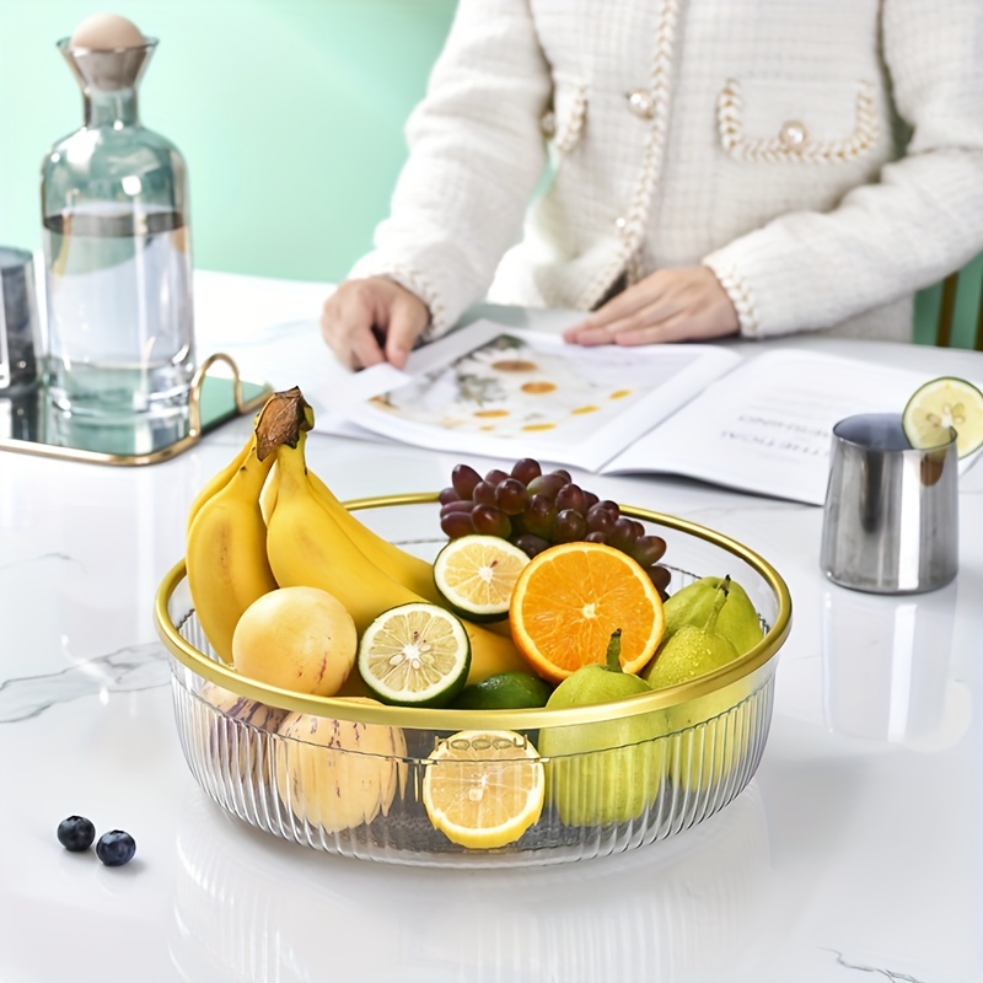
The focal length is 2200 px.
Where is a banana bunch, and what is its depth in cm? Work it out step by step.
Location: (302, 543)
Opposite edges: (207, 484), (521, 669)
Span in pixels = √((521 - 207)² + (669 - 484)²) = 364 px
True span ≈ 17.1 cm
Distance from the camera = focal length × true span / span in pixels = 2200 × 17.1 / 364 = 103.4 cm
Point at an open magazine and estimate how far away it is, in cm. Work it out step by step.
Location: (626, 404)
Opposite edges: (345, 395), (901, 409)
Span in pixels = √((901 - 345)² + (409 - 395)²) = 556 px
True span ≈ 38.8 cm
Distance from the camera = focal length × true span / span in pixels = 2200 × 38.8 / 556 = 153.5 cm
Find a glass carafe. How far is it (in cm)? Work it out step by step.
Location: (116, 252)
Opposite edges: (108, 53), (123, 422)
Span in pixels = √((123 - 108)² + (422 - 53)²) = 369 px
True span ≈ 24.6 cm
Distance from the camera = focal length × true span / span in pixels = 2200 × 24.6 / 369 = 146.7 cm
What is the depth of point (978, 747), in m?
1.08
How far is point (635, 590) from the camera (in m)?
1.03
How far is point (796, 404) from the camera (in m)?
1.53
